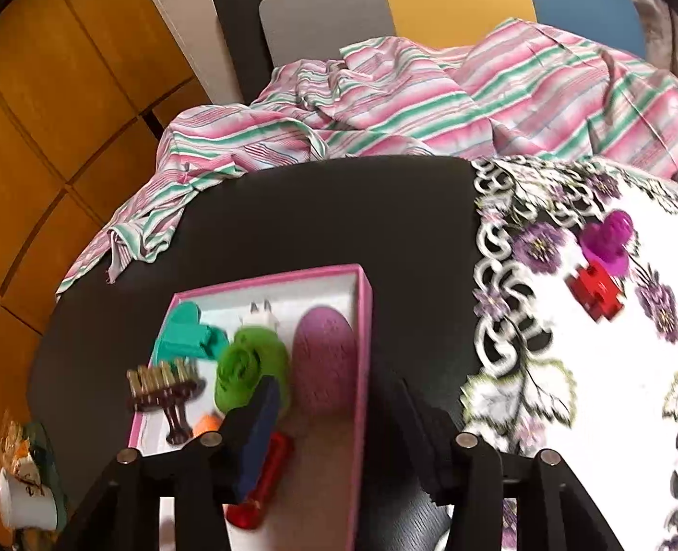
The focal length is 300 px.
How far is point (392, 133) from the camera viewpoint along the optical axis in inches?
16.94

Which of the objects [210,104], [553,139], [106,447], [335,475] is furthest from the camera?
[210,104]

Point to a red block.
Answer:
(596,291)

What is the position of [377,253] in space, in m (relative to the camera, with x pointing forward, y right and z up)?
(0.243, 0.032, 0.019)

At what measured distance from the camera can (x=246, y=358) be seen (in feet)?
0.548

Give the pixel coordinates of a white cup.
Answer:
(22,497)

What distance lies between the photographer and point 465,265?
212 mm

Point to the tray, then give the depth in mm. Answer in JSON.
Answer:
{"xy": [361, 353], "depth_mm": 159}

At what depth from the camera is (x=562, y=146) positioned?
0.346 meters

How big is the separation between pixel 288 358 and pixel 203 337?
0.072 metres

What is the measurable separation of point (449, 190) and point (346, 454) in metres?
0.246

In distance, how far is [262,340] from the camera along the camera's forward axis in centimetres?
17.8

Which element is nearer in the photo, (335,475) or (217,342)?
(335,475)

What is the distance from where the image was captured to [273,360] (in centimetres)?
16.9

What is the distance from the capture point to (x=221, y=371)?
6.59 inches

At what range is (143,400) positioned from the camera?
0.156 meters

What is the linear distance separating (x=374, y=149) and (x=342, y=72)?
0.243 metres

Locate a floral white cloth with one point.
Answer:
[602, 378]

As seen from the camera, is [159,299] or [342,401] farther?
[159,299]

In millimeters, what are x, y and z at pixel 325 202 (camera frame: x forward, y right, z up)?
(306, -14, 77)

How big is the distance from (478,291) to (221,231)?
29.0 cm
